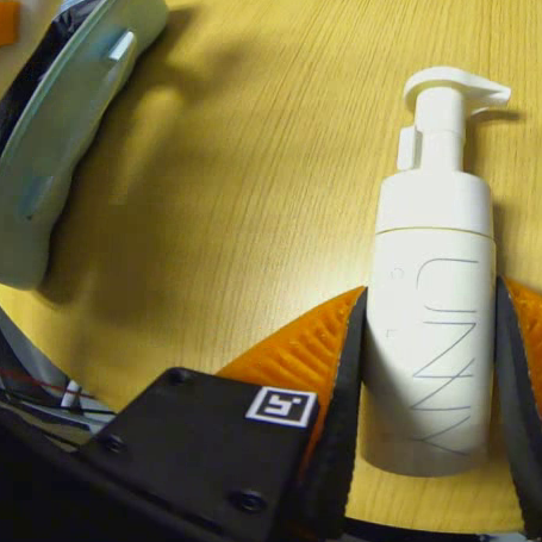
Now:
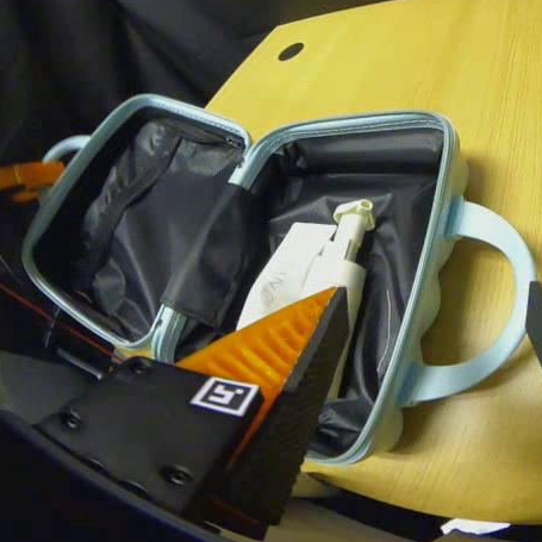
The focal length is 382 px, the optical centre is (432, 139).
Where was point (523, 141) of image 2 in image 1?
[227, 1]
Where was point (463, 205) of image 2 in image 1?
[123, 45]
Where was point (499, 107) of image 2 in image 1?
out of view
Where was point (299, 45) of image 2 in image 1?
out of view
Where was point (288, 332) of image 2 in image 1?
on the gripper
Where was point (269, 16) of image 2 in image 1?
out of view
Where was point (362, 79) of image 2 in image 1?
out of view
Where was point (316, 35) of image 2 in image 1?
out of view
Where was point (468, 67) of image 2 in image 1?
out of view
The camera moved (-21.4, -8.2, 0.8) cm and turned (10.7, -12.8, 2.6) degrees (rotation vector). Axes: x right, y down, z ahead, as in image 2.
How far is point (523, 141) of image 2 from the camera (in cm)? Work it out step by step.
Match in image 1: (227, 1)
Lens distortion: too large to triangulate
Estimated depth ≈ 36.0 cm
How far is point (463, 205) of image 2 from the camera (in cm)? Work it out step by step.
Match in image 1: (123, 45)
Lens distortion: too large to triangulate
Estimated depth ≈ 27.2 cm
